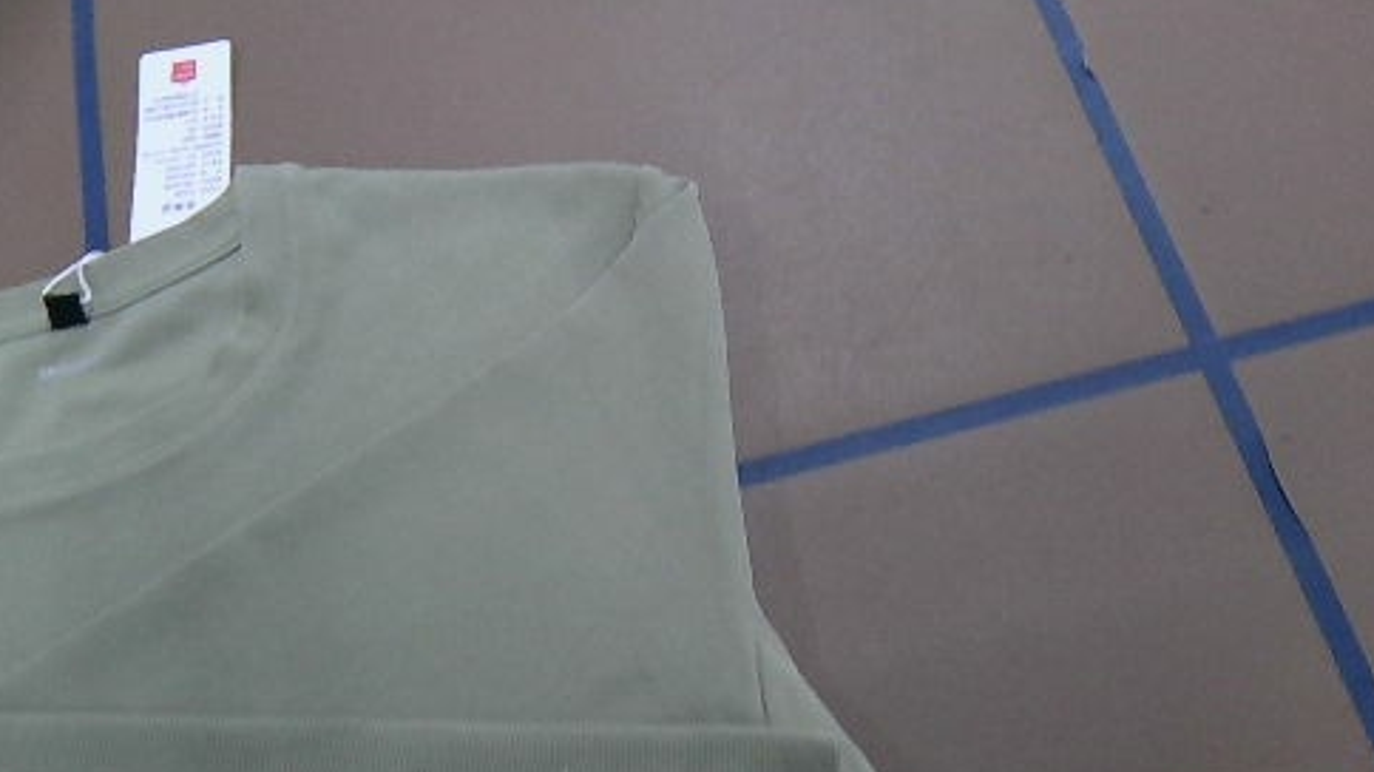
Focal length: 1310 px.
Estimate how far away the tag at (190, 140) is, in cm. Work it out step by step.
True span: about 4.0 cm
Endpoints: (138, 138), (229, 143)
Span in the image = sqrt((229 - 138)^2 + (143 - 138)^2) = 91 px
Depth = focal length * true span / span in the image = 1310 * 4.0 / 91 = 57.6 cm
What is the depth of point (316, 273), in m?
0.513
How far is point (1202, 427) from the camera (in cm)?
45.4
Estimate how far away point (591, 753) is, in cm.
42.5
